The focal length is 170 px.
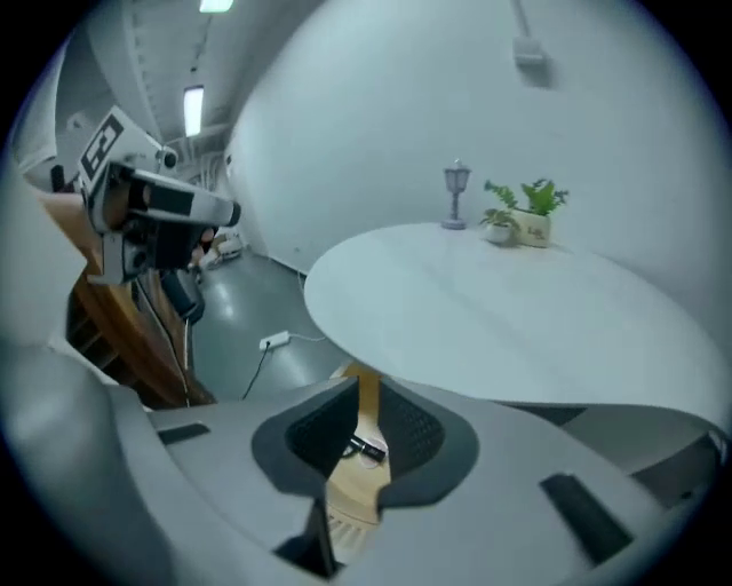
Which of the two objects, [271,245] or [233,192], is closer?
[271,245]

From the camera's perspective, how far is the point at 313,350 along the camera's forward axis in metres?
1.10

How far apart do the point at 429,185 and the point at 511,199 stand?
0.33m

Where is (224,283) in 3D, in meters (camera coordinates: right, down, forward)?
(-2.150, -0.133, 2.113)

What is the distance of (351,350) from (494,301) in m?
0.19

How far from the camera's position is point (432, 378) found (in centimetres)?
13.2

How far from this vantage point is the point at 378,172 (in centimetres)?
71.1

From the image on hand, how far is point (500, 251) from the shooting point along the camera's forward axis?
32.5cm

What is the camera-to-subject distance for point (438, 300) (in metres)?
0.21

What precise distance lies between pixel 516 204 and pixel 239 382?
1.57 metres

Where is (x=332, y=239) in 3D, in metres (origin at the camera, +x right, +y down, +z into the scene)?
(-0.275, -0.378, 1.201)

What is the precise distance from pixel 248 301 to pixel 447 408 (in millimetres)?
2088

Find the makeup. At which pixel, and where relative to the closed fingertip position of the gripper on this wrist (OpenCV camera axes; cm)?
(366, 450), offset (0.0, 22.7, 13.7)

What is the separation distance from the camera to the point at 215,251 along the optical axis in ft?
11.16

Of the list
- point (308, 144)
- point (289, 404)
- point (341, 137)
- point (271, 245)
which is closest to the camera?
point (289, 404)

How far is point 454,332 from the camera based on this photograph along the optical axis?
0.17 m

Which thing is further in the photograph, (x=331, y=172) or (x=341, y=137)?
(x=331, y=172)

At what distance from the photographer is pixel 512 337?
149 millimetres
